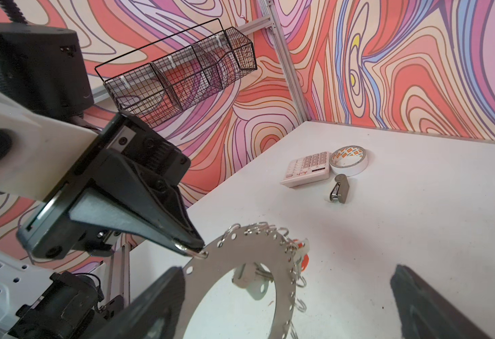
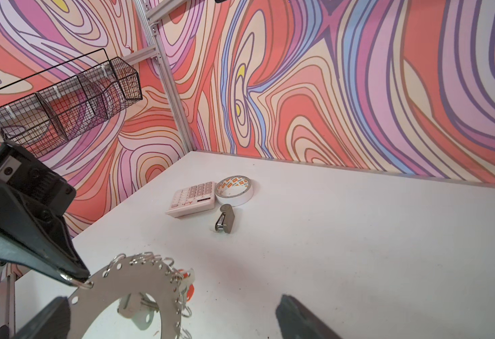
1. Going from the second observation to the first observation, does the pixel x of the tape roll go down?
no
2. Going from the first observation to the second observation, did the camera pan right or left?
right
